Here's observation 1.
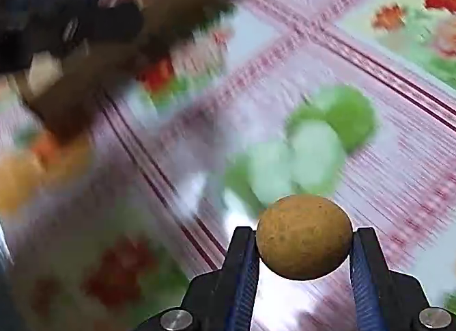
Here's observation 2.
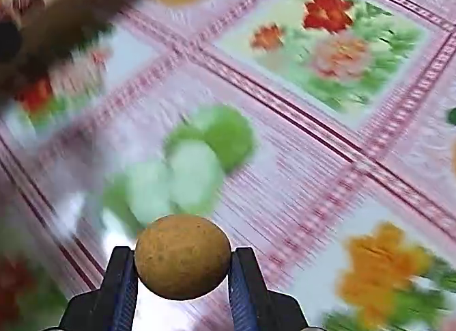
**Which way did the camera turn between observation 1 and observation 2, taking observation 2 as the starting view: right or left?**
Left.

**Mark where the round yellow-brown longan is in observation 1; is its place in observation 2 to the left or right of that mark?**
Left.

